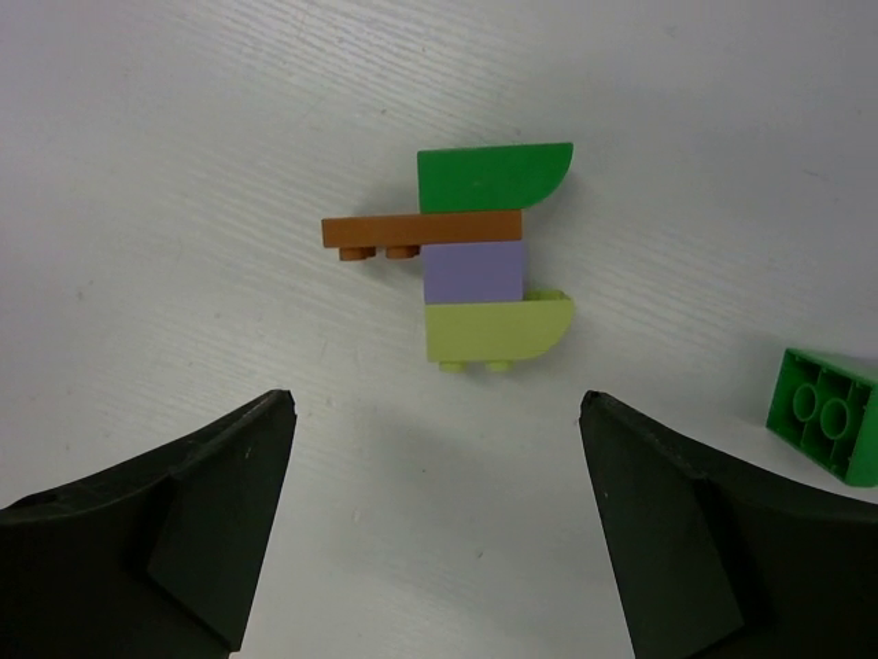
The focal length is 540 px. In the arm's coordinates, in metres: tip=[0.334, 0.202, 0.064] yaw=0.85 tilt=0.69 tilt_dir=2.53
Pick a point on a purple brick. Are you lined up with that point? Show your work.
Purple brick: at (461, 271)
Spot straight below the gripper: (446, 367)
Offset right in the picture: about 0.006 m
Offset up in the picture: about 0.034 m
Picture right, in the arm's axes = (cos(yaw), sin(yaw)) = (cos(0.85), sin(0.85)) = (0.660, 0.751)
Picture up, in the arm's axes = (-sin(yaw), cos(yaw)) = (-0.751, 0.660)
Move = offset right * picture right + offset up * picture up = 0.006 * (0.660, 0.751) + 0.034 * (-0.751, 0.660) = (-0.022, 0.027) m
New position = tip + move = (0.334, 0.202) + (-0.022, 0.027) = (0.312, 0.229) m
Length of the move = sqrt((-0.022)^2 + 0.027^2) = 0.035 m
Lined up (within 0.02 m)? 0.035 >= 0.02, so no
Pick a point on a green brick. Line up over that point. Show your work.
Green brick: at (825, 404)
Spot straight below the gripper: (446, 367)
Offset right in the picture: about 0.126 m
Offset up in the picture: about -0.010 m
Picture right, in the arm's axes = (cos(yaw), sin(yaw)) = (cos(0.85), sin(0.85)) = (0.660, 0.751)
Picture up, in the arm's axes = (-sin(yaw), cos(yaw)) = (-0.751, 0.660)
Move = offset right * picture right + offset up * picture up = 0.126 * (0.660, 0.751) + (-0.010) * (-0.751, 0.660) = (0.091, 0.088) m
New position = tip + move = (0.334, 0.202) + (0.091, 0.088) = (0.425, 0.290) m
Length of the move = sqrt(0.091^2 + 0.088^2) = 0.127 m
Lined up before the move (within 0.02 m)? 0.127 >= 0.02, so no
